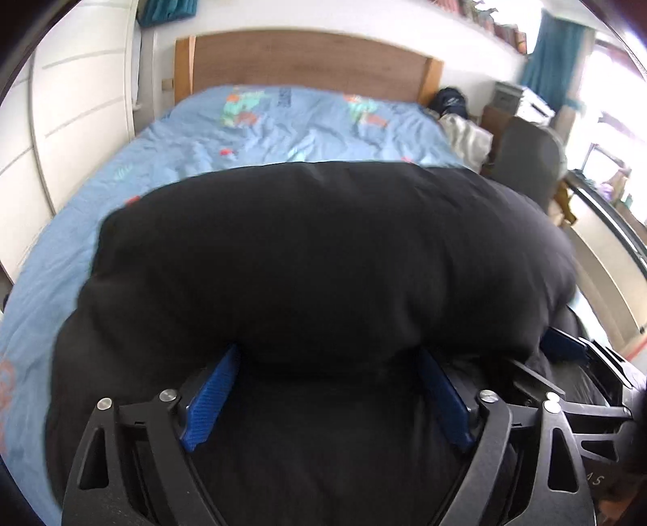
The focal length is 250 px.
Query: am i right that the point at (238, 114) is further from camera than the point at (392, 103)
Result: no
Query: From where this photo was taken, how far away is the point at (264, 126)?
Result: about 79.0 centimetres
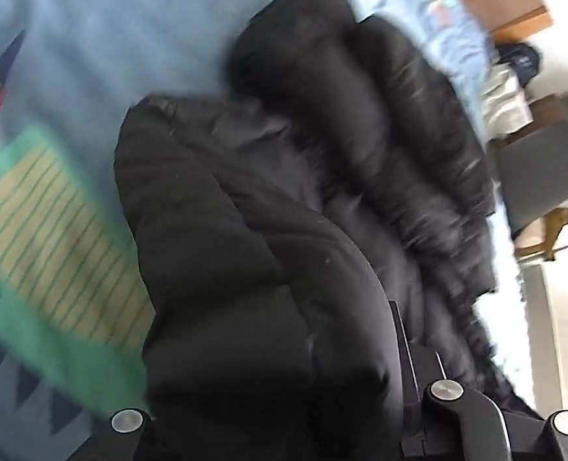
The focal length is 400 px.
Query: am i right that the point at (553, 97) is further from camera than the point at (442, 205)
Result: yes
Query: From where this photo was taken, how far away is the point at (536, 348)?
Result: about 201.2 centimetres
